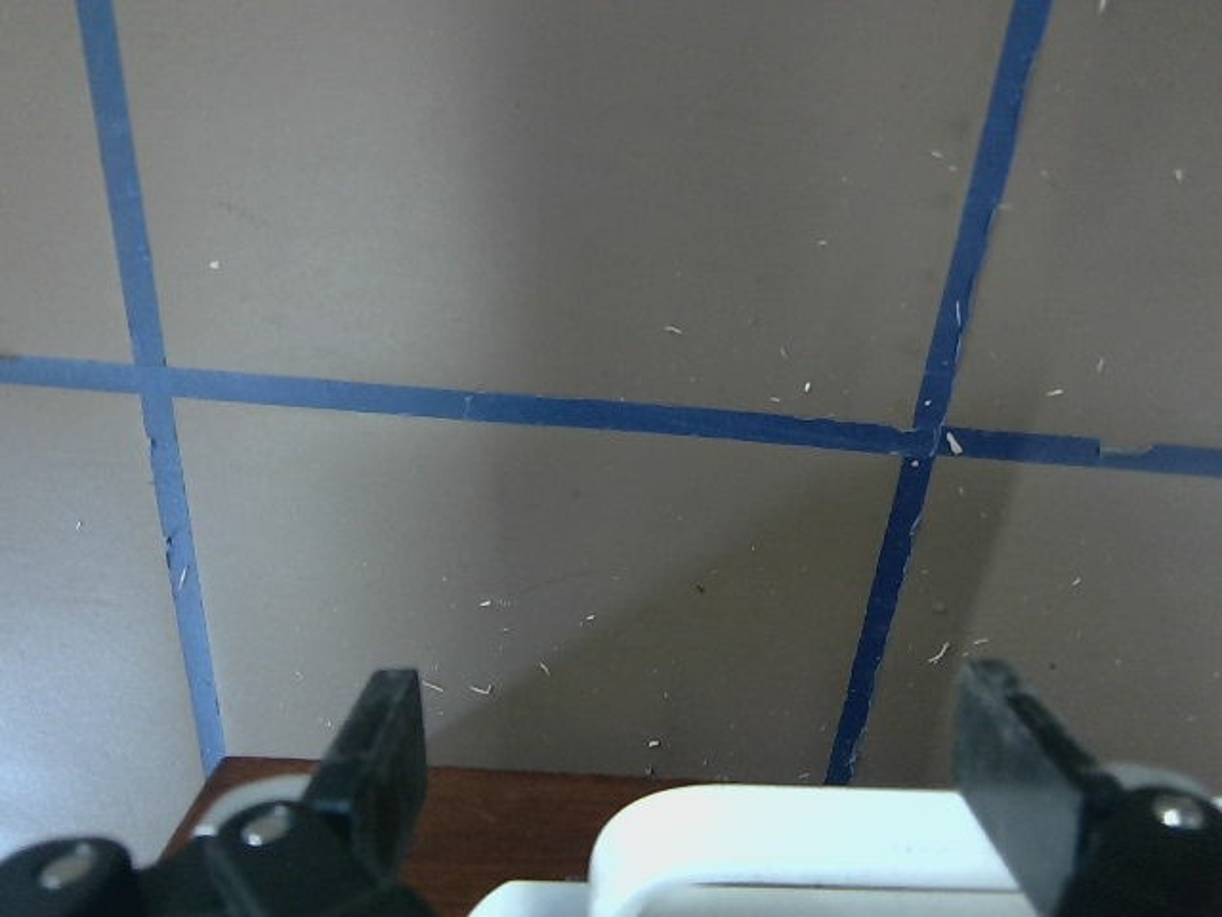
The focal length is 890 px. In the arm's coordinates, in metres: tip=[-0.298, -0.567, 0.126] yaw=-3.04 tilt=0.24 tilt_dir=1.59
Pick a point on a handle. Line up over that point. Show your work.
Handle: pixel (802, 841)
Going straight down, the gripper lands at: (679, 404)
Offset right in the picture ≈ 0.026 m
Offset up in the picture ≈ -0.060 m
Picture right, in the arm's axes = (cos(yaw), sin(yaw)) = (cos(-3.04), sin(-3.04)) = (-0.995, -0.101)
Picture up, in the arm's axes = (-sin(yaw), cos(yaw)) = (0.101, -0.995)
Move = offset right * picture right + offset up * picture up = 0.026 * (-0.995, -0.101) + (-0.060) * (0.101, -0.995) = (-0.032, 0.057) m
Target = tip + move = (-0.298, -0.567) + (-0.032, 0.057) = (-0.330, -0.510) m
Length of the move = sqrt((-0.032)^2 + 0.057^2) = 0.065 m
Lined up to begin with (within 0.02 m)? 0.065 >= 0.02, so no
